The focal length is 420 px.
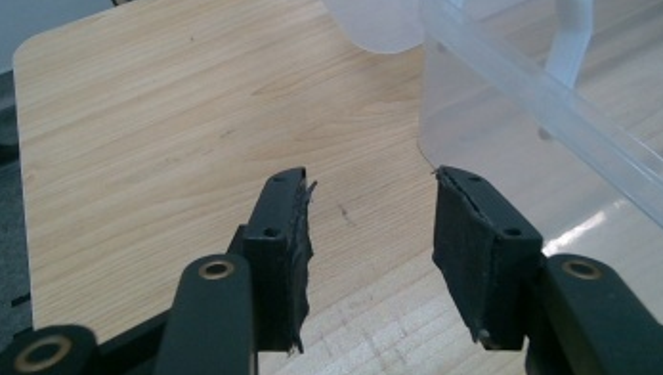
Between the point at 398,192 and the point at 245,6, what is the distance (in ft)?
0.749

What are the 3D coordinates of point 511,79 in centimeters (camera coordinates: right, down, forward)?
(6.3, -3.8, 14.5)

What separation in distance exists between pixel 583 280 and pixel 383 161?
0.184 metres

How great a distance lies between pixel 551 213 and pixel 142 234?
0.225 meters

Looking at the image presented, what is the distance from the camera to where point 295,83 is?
0.294m

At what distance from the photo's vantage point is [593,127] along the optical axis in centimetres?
12.4

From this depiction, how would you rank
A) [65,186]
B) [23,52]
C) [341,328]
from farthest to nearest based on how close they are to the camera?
[23,52], [65,186], [341,328]

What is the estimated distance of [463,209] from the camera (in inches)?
3.47

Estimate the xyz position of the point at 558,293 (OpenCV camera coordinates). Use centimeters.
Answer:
(3.6, 1.7, 6.6)

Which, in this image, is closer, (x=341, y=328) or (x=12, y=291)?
(x=341, y=328)

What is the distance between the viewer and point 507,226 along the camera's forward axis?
78mm

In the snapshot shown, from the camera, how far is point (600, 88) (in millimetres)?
265

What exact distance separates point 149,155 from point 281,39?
13.7 centimetres

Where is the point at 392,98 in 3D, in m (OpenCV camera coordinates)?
(0.041, -0.060, 0.277)

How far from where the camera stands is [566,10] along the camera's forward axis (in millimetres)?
129

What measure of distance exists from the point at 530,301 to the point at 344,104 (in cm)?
21.8

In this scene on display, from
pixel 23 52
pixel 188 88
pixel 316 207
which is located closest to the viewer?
pixel 316 207

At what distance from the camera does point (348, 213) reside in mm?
231

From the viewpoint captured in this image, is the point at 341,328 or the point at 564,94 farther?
the point at 341,328

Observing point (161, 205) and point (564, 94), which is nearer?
point (564, 94)

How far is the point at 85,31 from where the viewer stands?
0.355m

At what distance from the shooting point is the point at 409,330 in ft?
0.636

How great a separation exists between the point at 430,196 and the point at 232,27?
22.2 centimetres
